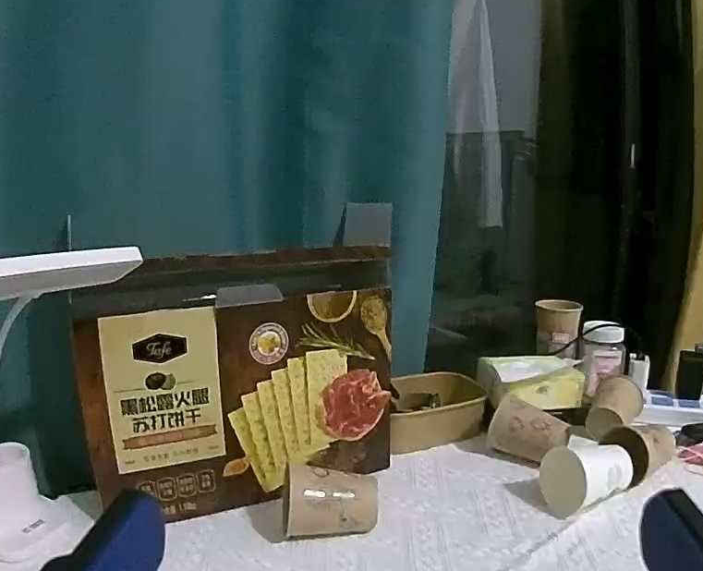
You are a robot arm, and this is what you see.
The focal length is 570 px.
Say how much deeper the spot at pixel [601, 127] sits than the spot at pixel [683, 63]. (Unit: m)
0.187

Relative to the camera, is the spot at pixel [127, 257] nearer than the spot at pixel [44, 174]?
yes

what is distance of the spot at pixel [314, 239] to the camera
(Unit: m)
0.710

distance camera the spot at pixel [162, 272]
(Unit: m)
0.493

Give me the depth of the spot at pixel [128, 200]. (Unit: m)
0.569

